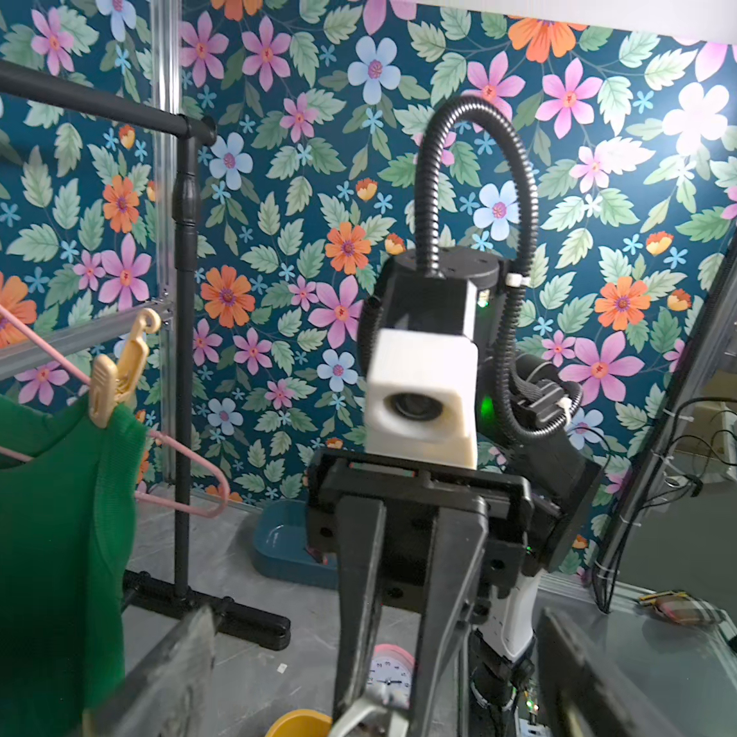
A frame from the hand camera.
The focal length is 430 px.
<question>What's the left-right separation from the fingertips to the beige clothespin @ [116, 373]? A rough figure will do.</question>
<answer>Maybe 16 cm left.</answer>
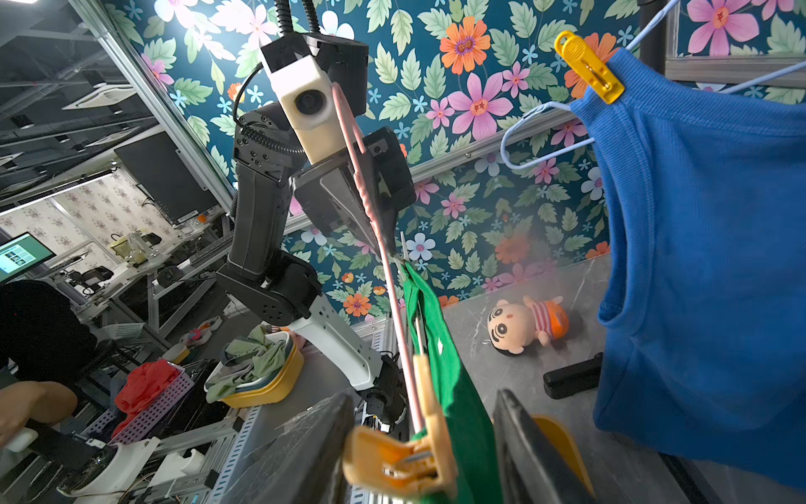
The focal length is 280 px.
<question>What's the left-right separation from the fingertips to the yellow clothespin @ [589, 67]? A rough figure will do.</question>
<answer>Maybe 11 cm right.</answer>
